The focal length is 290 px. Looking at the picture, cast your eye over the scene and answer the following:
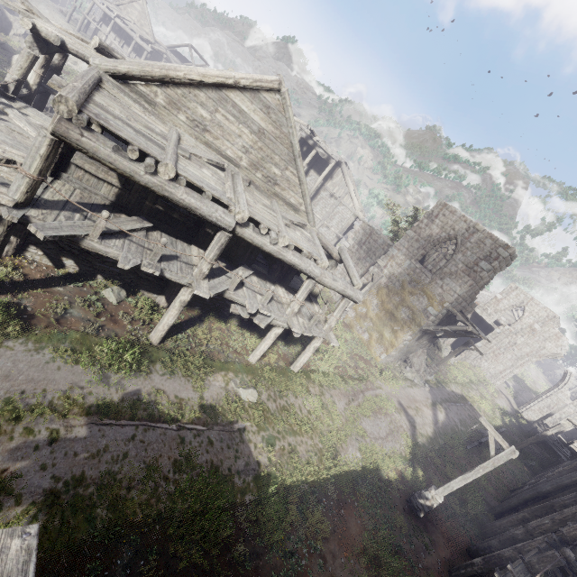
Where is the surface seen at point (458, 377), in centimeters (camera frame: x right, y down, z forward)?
(1751, 915, 2972)

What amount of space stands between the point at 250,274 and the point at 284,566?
9.01m

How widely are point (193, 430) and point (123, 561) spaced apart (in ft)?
9.99

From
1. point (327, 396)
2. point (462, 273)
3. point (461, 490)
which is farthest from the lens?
point (462, 273)

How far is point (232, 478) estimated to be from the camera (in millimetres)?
7848

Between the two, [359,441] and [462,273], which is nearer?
[359,441]

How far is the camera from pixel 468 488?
1527cm

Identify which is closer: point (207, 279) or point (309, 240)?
point (207, 279)

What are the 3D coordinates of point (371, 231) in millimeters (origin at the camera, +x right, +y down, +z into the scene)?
(7367, -5057, 25484)

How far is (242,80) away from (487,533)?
21.5m

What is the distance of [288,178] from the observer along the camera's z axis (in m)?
11.0

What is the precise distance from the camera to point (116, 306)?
33.3 ft

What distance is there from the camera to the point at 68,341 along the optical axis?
7918 millimetres

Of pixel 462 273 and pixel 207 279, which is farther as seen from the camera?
pixel 462 273

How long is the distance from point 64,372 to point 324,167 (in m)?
30.3

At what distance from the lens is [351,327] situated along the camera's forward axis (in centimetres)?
2325

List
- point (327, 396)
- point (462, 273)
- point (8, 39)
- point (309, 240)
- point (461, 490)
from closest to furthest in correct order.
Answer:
point (309, 240) → point (327, 396) → point (461, 490) → point (462, 273) → point (8, 39)

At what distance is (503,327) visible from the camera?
32469mm

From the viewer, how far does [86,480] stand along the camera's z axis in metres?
5.94

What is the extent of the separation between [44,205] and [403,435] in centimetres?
1796

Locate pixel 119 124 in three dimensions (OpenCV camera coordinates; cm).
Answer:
(-407, -394, 695)

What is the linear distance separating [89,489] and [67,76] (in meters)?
32.8

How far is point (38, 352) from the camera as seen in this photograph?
7.12m
